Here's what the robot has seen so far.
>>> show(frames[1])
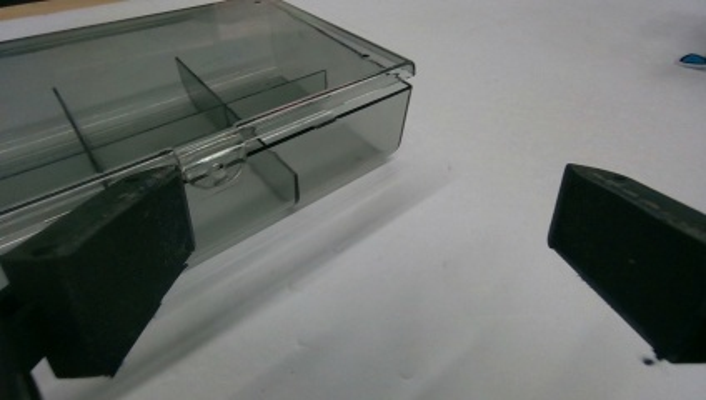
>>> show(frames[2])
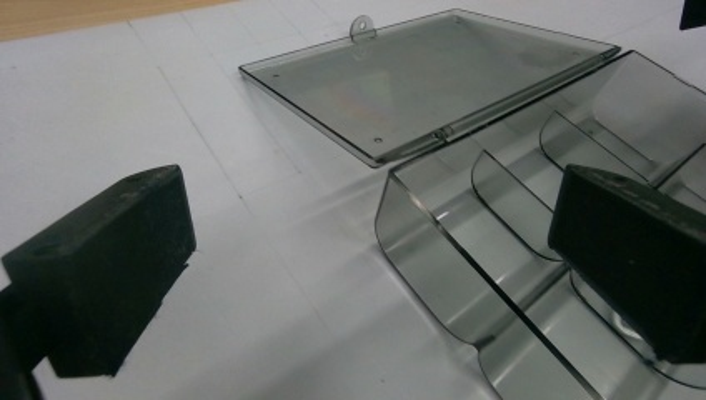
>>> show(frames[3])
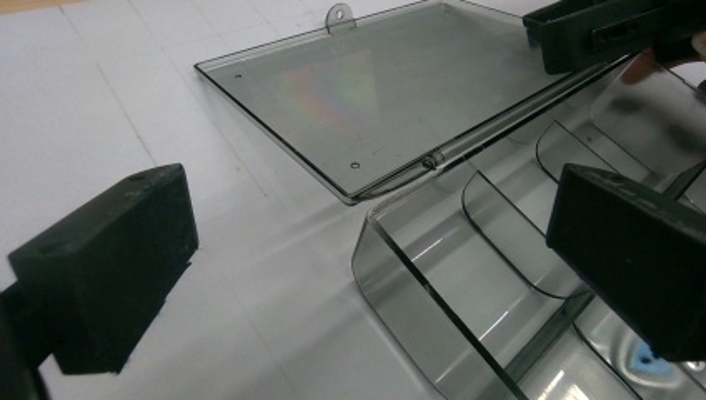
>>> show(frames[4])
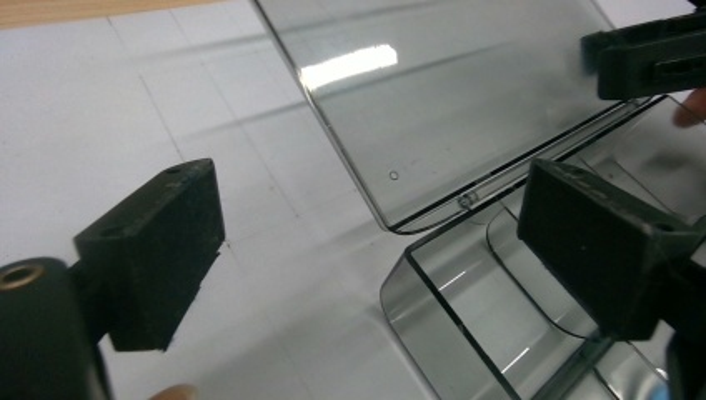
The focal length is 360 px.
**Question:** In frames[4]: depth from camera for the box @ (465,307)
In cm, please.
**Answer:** About 14.8cm.

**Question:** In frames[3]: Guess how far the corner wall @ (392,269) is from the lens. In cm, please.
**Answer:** About 10.2cm.

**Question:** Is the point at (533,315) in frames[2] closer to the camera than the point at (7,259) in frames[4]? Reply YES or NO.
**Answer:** NO.

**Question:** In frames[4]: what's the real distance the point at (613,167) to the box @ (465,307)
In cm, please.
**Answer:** About 14.3cm.

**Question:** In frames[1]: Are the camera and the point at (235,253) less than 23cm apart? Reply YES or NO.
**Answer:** YES.

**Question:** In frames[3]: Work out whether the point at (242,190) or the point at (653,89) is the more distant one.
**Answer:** The point at (653,89).

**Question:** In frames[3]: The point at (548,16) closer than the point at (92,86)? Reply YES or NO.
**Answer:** NO.

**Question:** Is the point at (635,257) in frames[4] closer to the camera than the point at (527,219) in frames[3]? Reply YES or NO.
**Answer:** YES.

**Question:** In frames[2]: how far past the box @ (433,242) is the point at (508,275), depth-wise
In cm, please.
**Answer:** About 3.9cm.

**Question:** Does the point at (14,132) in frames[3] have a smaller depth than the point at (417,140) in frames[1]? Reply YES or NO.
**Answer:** YES.

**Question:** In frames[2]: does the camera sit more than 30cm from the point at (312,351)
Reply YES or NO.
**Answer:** NO.

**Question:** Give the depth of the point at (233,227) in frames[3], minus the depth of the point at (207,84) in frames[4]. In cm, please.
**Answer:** -4.4cm.

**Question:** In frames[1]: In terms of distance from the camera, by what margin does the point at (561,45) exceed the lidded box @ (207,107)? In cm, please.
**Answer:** About 11.1cm.

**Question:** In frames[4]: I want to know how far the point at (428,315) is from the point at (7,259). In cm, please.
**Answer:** About 14.3cm.

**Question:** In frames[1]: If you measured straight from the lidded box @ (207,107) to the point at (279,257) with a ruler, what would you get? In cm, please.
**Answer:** About 9.9cm.

